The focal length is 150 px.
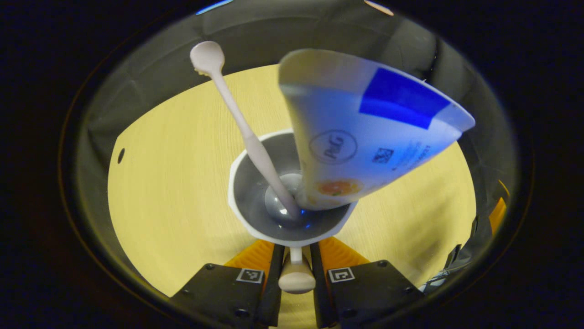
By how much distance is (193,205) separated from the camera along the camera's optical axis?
17.9 centimetres

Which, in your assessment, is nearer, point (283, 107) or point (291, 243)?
point (291, 243)

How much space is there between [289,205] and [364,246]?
0.480ft

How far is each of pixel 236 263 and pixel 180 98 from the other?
432 mm

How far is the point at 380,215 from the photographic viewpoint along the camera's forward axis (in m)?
0.17

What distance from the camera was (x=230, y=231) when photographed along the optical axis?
172mm

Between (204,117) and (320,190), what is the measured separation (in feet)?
0.92

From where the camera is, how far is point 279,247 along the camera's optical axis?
10.5 cm

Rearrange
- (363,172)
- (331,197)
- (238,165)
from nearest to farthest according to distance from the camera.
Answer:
1. (363,172)
2. (331,197)
3. (238,165)

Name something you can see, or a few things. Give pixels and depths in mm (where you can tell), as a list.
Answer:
- pale toothbrush [242,128]
- white cup [233,201]: 88 mm

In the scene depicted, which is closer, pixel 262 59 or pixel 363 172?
pixel 363 172

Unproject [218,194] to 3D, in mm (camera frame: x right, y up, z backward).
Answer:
(-107, -44, -187)

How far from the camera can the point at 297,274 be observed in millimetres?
71

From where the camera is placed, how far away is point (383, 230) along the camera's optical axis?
0.17 m

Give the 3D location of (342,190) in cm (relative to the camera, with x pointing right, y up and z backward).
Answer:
(2.2, -1.2, -6.0)

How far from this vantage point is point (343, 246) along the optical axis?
0.331 ft

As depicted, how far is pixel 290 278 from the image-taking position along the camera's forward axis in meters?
0.07

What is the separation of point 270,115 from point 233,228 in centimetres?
20.7
